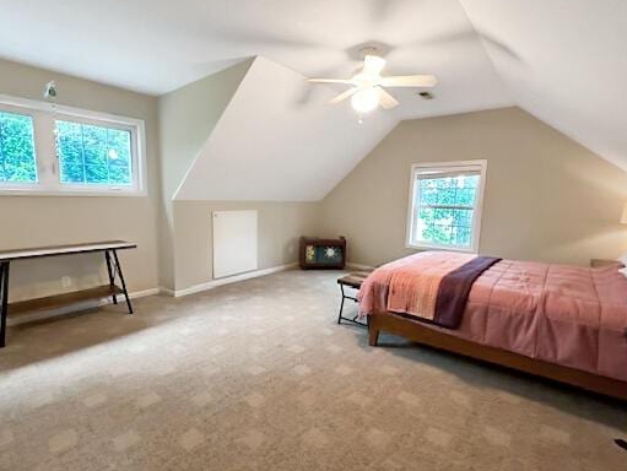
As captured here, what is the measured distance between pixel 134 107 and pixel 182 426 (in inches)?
135

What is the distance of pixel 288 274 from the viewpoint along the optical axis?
512 centimetres

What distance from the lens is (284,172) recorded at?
4.53 meters

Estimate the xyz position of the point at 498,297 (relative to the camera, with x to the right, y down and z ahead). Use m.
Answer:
(1.28, 0.44, 2.31)

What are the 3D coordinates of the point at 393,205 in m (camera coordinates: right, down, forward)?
(1.28, -0.49, 5.26)

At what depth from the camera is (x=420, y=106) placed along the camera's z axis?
430 centimetres

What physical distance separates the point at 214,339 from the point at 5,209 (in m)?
2.29

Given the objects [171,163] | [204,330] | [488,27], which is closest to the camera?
[488,27]

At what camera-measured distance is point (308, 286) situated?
14.6ft

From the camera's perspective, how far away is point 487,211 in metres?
4.53

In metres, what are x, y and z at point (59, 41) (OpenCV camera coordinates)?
(-1.99, -1.52, 2.24)

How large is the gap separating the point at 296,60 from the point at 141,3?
4.40 ft

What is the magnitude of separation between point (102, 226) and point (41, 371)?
1708 mm

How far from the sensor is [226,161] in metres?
3.58

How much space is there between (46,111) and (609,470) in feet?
15.8

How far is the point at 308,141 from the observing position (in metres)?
4.23

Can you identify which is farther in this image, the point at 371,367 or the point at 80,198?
the point at 80,198

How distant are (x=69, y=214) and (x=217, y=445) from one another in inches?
113

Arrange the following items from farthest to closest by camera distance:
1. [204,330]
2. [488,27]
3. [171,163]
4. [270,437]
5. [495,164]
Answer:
[495,164] → [171,163] → [204,330] → [488,27] → [270,437]

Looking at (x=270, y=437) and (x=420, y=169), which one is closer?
(x=270, y=437)

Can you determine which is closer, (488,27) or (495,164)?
(488,27)

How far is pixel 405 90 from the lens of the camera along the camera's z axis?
12.1ft

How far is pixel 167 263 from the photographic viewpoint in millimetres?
3740
